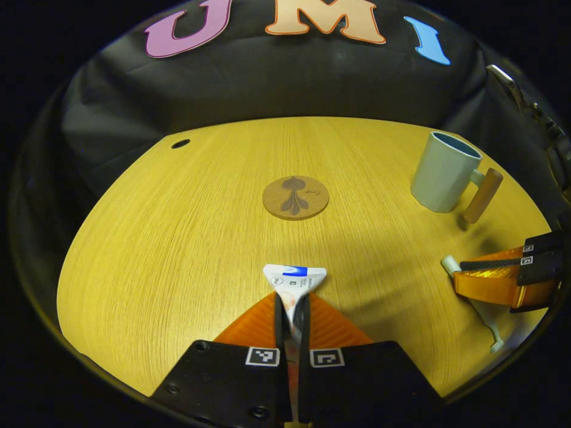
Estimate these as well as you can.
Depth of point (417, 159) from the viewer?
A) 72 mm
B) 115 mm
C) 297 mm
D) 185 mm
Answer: C
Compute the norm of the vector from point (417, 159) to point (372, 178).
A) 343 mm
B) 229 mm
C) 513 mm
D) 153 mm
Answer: D
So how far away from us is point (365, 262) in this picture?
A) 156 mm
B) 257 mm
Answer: A
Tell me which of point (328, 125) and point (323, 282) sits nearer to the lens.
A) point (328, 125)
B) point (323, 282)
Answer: B
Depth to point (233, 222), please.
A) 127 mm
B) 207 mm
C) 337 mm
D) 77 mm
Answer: B
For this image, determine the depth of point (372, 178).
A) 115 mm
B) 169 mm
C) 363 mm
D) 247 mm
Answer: D
